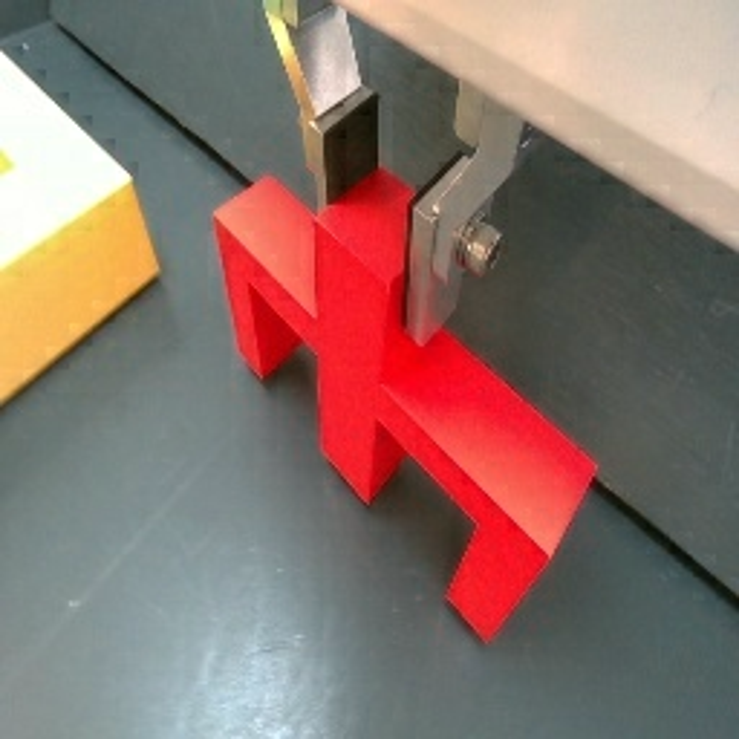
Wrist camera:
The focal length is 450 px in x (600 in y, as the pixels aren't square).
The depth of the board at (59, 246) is 213 mm.
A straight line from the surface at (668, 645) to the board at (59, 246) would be 305 mm long.
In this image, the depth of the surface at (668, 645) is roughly 188 mm.
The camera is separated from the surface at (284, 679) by 175 mm.
